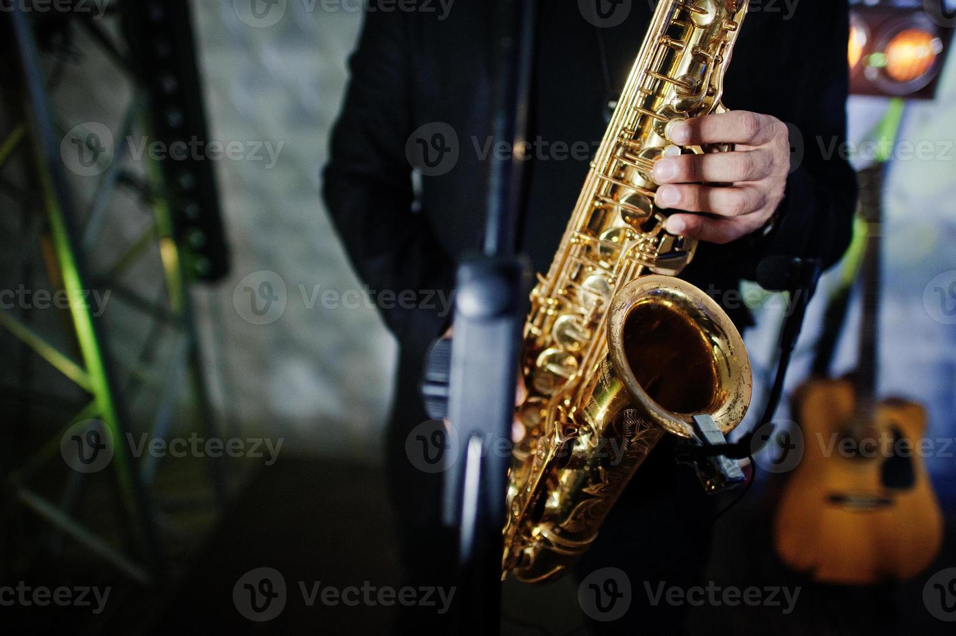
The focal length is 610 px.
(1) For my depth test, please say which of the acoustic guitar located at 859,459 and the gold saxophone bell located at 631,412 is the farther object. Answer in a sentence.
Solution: Seen from the camera, of the acoustic guitar located at 859,459 and the gold saxophone bell located at 631,412 the further one is the acoustic guitar.
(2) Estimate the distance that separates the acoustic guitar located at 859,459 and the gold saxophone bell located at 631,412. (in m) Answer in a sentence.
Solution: The acoustic guitar located at 859,459 and the gold saxophone bell located at 631,412 sit about 0.835 m from each other.
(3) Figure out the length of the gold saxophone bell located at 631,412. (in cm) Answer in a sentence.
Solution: From one end to the other, the gold saxophone bell located at 631,412 is roughly 36.3 cm.
